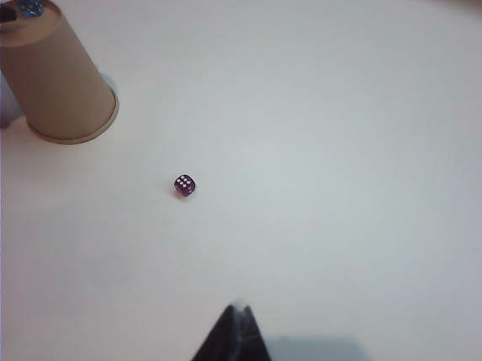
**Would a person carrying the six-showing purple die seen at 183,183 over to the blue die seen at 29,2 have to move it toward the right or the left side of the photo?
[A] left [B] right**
[A]

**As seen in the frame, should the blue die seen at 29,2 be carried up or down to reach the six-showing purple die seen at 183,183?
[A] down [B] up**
[A]

